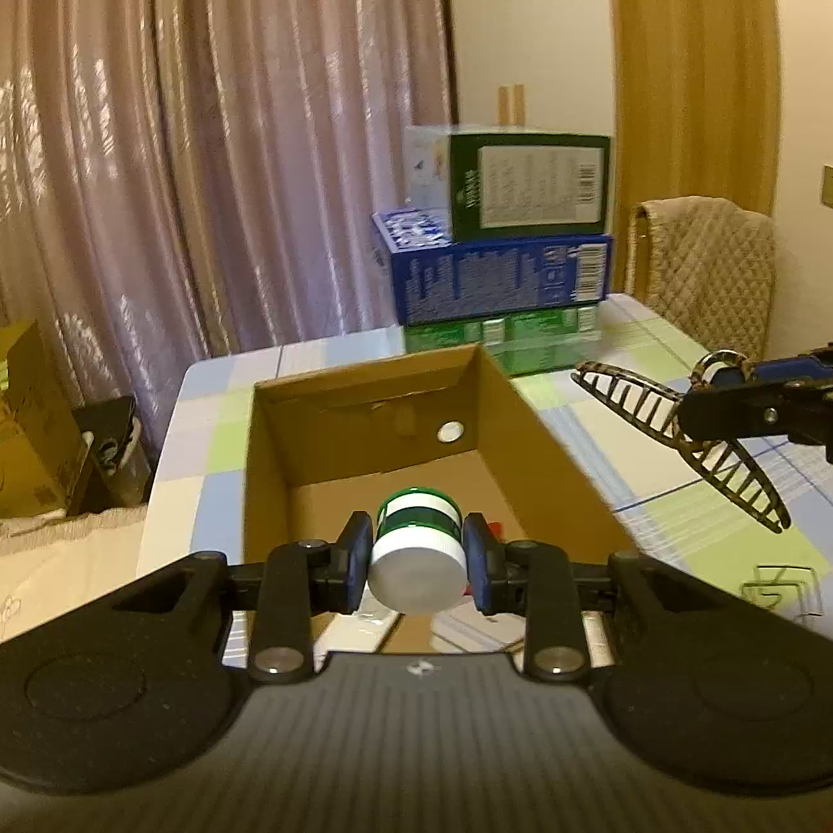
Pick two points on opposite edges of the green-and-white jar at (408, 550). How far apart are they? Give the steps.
True size ≈ 2.5 cm
Opposite edges: (373, 550), (462, 550)
Size in pixels = 462 - 373 = 89 px
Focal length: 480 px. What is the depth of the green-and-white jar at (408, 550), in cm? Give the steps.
Depth = focal length * true size / size in pixels = 480 * 2.5 / 89 = 13.5 cm
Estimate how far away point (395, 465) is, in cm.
49.2
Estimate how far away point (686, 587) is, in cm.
7.6
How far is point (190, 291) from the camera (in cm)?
138.7
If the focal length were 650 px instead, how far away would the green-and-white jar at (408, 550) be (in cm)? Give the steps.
Depth = focal length * true size / size in pixels = 650 * 2.5 / 89 = 18.3 cm
